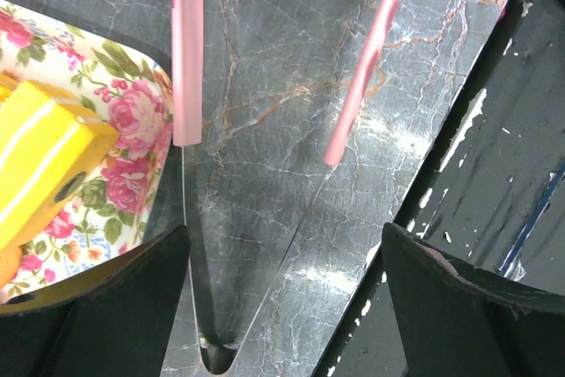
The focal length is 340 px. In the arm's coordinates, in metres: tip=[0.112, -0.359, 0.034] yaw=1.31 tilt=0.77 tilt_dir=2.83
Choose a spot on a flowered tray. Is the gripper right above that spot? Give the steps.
Flowered tray: pixel (28, 45)
Spot straight below the gripper: (281, 222)
Error right in the image ≈ -0.111 m
Error up in the image ≈ 0.083 m
Image right, in the arm's axes = (cos(yaw), sin(yaw)) = (cos(1.31), sin(1.31)) = (0.258, 0.966)
Image up, in the arm's axes = (-sin(yaw), cos(yaw)) = (-0.966, 0.258)
Move = error right × image right + error up × image up = -0.111 × (0.258, 0.966) + 0.083 × (-0.966, 0.258) = (-0.109, -0.086) m
Target = tip + move = (0.112, -0.359) + (-0.109, -0.086) = (0.003, -0.445) m
Length of the move = √((-0.109)² + (-0.086)²) = 0.139 m
Lined up (within 0.02 m)? 0.139 ≥ 0.02, so no
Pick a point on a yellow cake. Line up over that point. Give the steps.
Yellow cake: pixel (42, 141)
Spot straight below the gripper: (281, 222)
Error right in the image ≈ -0.093 m
Error up in the image ≈ 0.040 m
Image right, in the arm's axes = (cos(yaw), sin(yaw)) = (cos(1.31), sin(1.31)) = (0.258, 0.966)
Image up, in the arm's axes = (-sin(yaw), cos(yaw)) = (-0.966, 0.258)
Move = error right × image right + error up × image up = -0.093 × (0.258, 0.966) + 0.040 × (-0.966, 0.258) = (-0.063, -0.080) m
Target = tip + move = (0.112, -0.359) + (-0.063, -0.080) = (0.049, -0.439) m
Length of the move = √((-0.063)² + (-0.080)²) = 0.102 m
Lined up before the move (within 0.02 m)? 0.102 ≥ 0.02, so no
